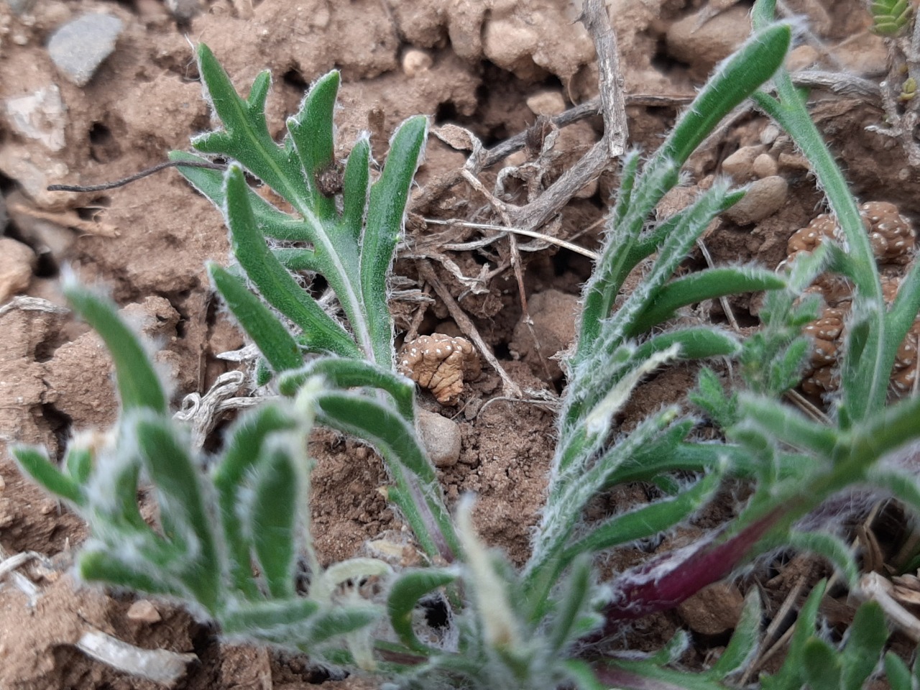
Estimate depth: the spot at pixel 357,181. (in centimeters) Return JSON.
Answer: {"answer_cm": 11}
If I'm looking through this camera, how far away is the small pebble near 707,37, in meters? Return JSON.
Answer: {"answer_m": 0.13}
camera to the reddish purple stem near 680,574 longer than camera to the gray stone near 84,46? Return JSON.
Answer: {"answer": false}
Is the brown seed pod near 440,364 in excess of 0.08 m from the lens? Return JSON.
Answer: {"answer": true}
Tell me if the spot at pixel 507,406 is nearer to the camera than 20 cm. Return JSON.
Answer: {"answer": true}
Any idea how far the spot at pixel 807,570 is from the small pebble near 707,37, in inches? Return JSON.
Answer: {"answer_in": 3}
